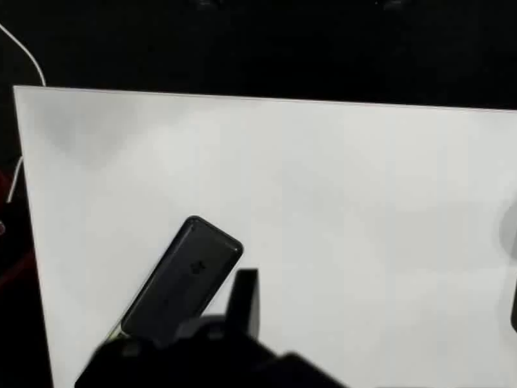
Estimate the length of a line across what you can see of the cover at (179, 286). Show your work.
Real size ≈ 8.3 cm
Endpoints: (154, 269), (206, 304)
Size in pixels = √((206 - 154)² + (304 - 269)²) = 63 px
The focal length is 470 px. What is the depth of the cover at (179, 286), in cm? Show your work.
Depth = focal length · real size / size in pixels = 470 · 8.3 / 63 = 61.9 cm
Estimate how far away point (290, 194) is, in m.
0.602
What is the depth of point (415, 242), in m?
0.630
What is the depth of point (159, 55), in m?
1.290
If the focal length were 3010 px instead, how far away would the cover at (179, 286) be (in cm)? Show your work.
Depth = focal length · real size / size in pixels = 3010 · 8.3 / 63 = 396.6 cm
